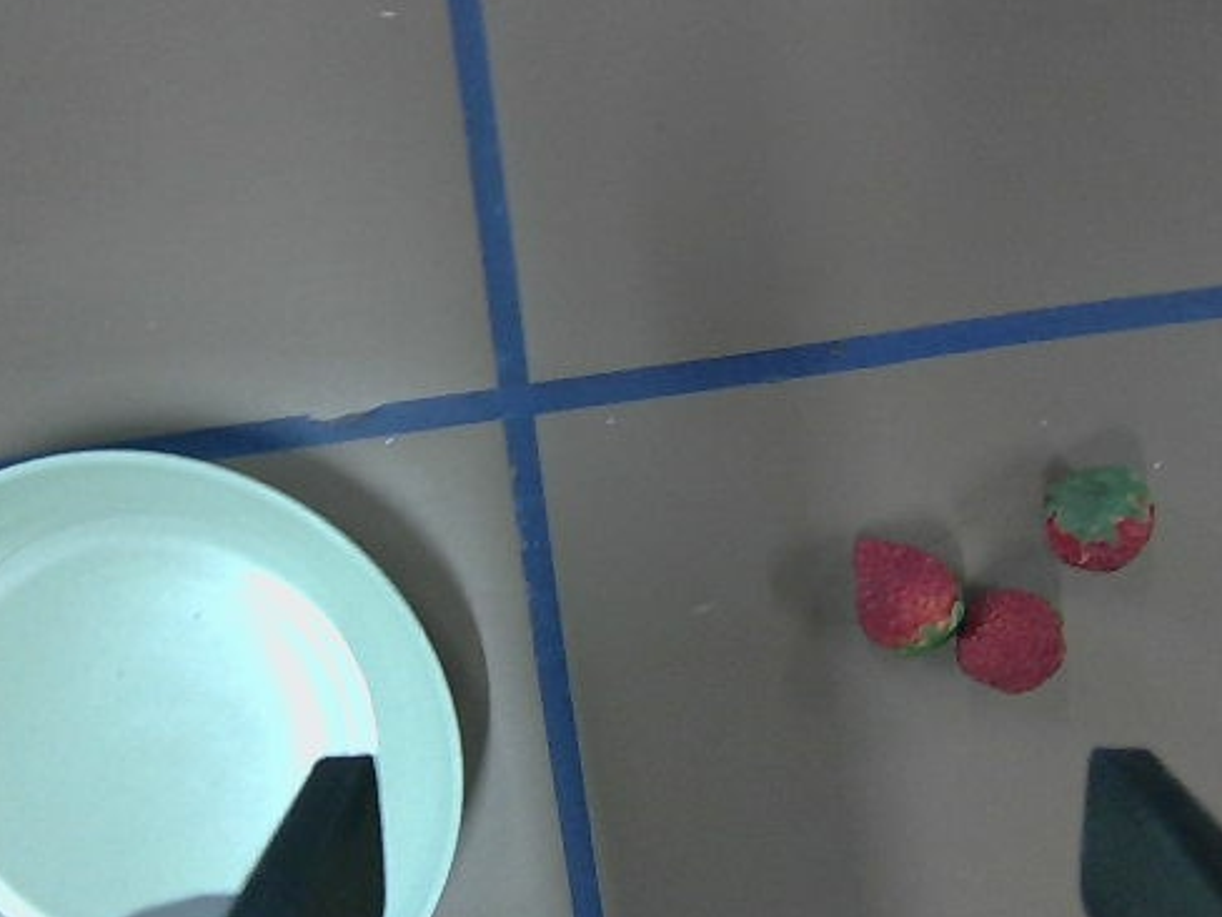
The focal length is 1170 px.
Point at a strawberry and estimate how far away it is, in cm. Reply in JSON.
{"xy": [907, 590], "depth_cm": 33.9}
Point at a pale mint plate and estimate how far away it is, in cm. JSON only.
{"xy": [93, 665], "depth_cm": 32.4}
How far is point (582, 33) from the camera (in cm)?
31.4
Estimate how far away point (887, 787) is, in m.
0.369
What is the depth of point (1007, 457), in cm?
35.2
